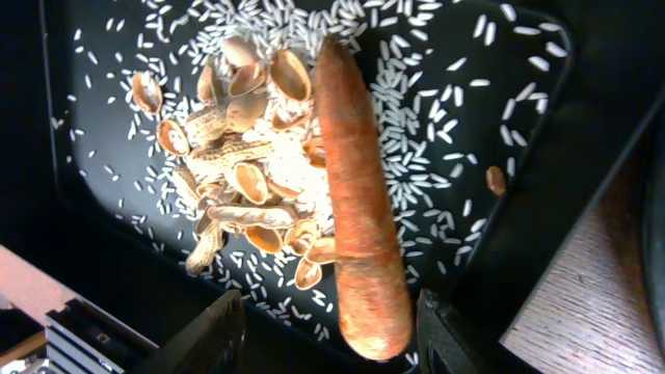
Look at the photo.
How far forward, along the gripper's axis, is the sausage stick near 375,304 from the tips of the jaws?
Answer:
Still 2.3 centimetres.
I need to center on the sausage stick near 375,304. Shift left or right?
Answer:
For the sausage stick near 375,304, it's right.
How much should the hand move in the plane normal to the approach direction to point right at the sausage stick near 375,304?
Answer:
You'd move 1.7 centimetres right and 2.2 centimetres down.
